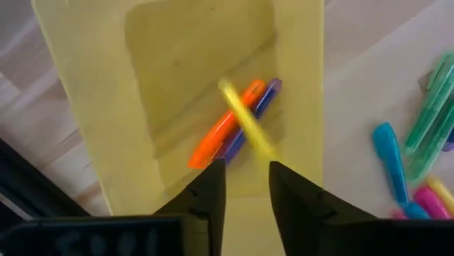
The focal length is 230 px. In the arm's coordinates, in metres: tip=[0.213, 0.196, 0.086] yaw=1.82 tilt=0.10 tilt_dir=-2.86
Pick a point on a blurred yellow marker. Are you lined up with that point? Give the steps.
Blurred yellow marker: at (247, 121)
Going straight down, the gripper lands at: (242, 132)
Offset right in the picture ≈ 0.003 m
Offset up in the picture ≈ 0.009 m
Picture right, in the arm's axes = (cos(yaw), sin(yaw)) = (cos(1.82), sin(1.82)) = (-0.247, 0.969)
Picture up, in the arm's axes = (-sin(yaw), cos(yaw)) = (-0.969, -0.247)
Move = offset right × picture right + offset up × picture up = 0.003 × (-0.247, 0.969) + 0.009 × (-0.969, -0.247) = (-0.009, 0.001) m
New position = tip + move = (0.213, 0.196) + (-0.009, 0.001) = (0.204, 0.197) m
Length of the move = √((-0.009)² + 0.001²) = 0.009 m
Lined up (within 0.02 m)? 0.009 < 0.02, so yes
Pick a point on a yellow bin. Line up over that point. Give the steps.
Yellow bin: at (177, 84)
Going straight down, the gripper lands at: (242, 132)
Offset right in the picture ≈ -0.050 m
Offset up in the picture ≈ 0.035 m
Picture right, in the arm's axes = (cos(yaw), sin(yaw)) = (cos(1.82), sin(1.82)) = (-0.247, 0.969)
Picture up, in the arm's axes = (-sin(yaw), cos(yaw)) = (-0.969, -0.247)
Move = offset right × picture right + offset up × picture up = -0.050 × (-0.247, 0.969) + 0.035 × (-0.969, -0.247) = (-0.022, -0.057) m
New position = tip + move = (0.213, 0.196) + (-0.022, -0.057) = (0.191, 0.139) m
Length of the move = √((-0.022)² + (-0.057)²) = 0.061 m
Lined up to begin with (within 0.02 m)? 0.061 ≥ 0.02, so no
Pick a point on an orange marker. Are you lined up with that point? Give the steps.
Orange marker: at (226, 127)
Going straight down, the gripper lands at: (242, 132)
Offset right in the picture ≈ -0.013 m
Offset up in the picture ≈ 0.002 m
Picture right, in the arm's axes = (cos(yaw), sin(yaw)) = (cos(1.82), sin(1.82)) = (-0.247, 0.969)
Picture up, in the arm's axes = (-sin(yaw), cos(yaw)) = (-0.969, -0.247)
Move = offset right × picture right + offset up × picture up = -0.013 × (-0.247, 0.969) + 0.002 × (-0.969, -0.247) = (0.001, -0.013) m
New position = tip + move = (0.213, 0.196) + (0.001, -0.013) = (0.214, 0.183) m
Length of the move = √(0.001² + (-0.013)²) = 0.013 m
Lined up (within 0.02 m)? 0.013 < 0.02, so yes
